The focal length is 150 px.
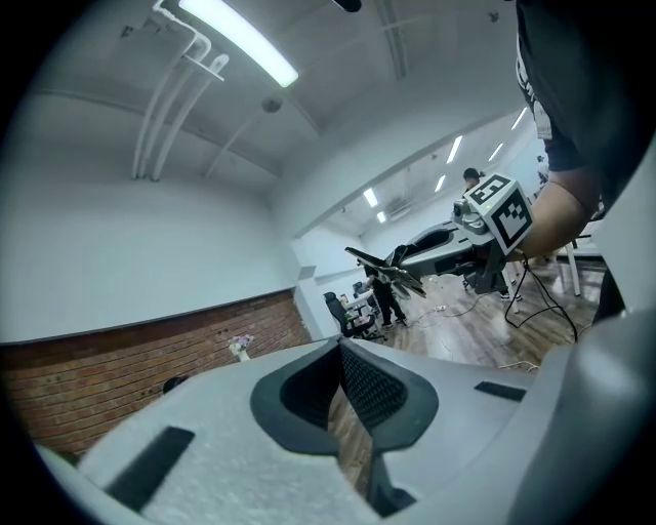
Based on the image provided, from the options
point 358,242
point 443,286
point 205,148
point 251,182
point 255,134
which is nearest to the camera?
point 205,148

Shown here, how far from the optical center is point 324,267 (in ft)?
10.398

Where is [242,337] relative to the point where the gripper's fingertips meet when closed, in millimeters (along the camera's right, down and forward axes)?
(-754, 575, 1014)

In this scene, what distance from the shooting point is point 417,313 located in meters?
2.772

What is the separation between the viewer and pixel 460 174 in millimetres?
4176

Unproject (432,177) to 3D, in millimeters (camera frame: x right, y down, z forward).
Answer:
(3437, -2919, 4381)

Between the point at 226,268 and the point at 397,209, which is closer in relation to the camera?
the point at 226,268

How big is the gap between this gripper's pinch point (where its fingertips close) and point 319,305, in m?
2.317

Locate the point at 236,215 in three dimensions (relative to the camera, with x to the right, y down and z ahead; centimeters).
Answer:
(-124.7, -62.0, 180.4)

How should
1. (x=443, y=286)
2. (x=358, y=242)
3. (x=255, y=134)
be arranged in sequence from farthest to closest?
1. (x=358, y=242)
2. (x=443, y=286)
3. (x=255, y=134)

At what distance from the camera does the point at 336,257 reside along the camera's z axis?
12.837 ft

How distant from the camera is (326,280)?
3.315m

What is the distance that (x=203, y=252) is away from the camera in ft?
4.092

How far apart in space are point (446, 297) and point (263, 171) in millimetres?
3998

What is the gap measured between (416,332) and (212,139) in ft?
12.267

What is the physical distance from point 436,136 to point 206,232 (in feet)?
9.415

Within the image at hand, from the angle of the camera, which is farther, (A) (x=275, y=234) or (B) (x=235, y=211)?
(A) (x=275, y=234)

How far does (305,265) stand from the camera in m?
2.259

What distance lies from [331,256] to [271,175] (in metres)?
2.187

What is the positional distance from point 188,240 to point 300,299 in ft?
5.143

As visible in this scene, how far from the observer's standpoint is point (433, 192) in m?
4.970

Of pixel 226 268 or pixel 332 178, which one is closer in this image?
pixel 226 268

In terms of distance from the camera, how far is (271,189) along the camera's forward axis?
8.033 feet

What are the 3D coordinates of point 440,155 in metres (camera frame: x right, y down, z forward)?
(2.817, -2.799, 3.056)

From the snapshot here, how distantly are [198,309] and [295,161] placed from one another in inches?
94.26

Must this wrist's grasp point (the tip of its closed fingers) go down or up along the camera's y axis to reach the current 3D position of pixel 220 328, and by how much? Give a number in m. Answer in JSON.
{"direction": "down", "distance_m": 0.558}

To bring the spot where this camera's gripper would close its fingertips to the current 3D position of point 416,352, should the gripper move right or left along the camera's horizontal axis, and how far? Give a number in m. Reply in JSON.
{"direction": "right", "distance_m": 1.050}
